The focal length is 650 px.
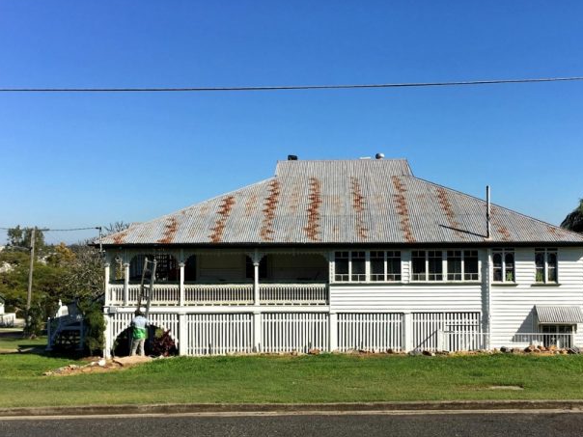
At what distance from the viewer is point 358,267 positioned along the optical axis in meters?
23.5

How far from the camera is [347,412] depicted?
11.5 metres

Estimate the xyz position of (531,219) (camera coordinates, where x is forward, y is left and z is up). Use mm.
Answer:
(24314, -9009, -37)

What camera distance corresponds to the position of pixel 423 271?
23.3 meters

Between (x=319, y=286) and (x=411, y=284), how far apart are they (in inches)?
130

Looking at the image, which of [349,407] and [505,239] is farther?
[505,239]

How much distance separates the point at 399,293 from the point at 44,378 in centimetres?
1209

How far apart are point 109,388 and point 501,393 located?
27.2 feet

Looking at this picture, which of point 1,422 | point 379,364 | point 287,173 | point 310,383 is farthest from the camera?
point 287,173

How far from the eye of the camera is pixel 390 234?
23318 mm

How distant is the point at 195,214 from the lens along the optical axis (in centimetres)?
2553

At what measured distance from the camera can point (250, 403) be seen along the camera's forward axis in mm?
11836

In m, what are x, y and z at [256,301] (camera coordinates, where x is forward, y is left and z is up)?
(23.06, 1.24, -2.93)

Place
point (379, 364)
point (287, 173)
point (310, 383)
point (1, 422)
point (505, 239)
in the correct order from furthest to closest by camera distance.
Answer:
point (287, 173) > point (505, 239) > point (379, 364) > point (310, 383) > point (1, 422)

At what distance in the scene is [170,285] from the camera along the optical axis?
2361 centimetres

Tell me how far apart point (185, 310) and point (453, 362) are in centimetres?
965

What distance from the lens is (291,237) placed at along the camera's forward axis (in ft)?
76.4

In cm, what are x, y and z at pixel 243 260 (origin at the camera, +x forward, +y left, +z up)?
(2605, 190, -169)

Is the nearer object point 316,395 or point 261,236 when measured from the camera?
point 316,395

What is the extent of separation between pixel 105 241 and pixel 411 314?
1116 cm

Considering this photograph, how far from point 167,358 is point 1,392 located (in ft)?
23.6

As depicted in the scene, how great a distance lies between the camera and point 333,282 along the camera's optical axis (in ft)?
76.5
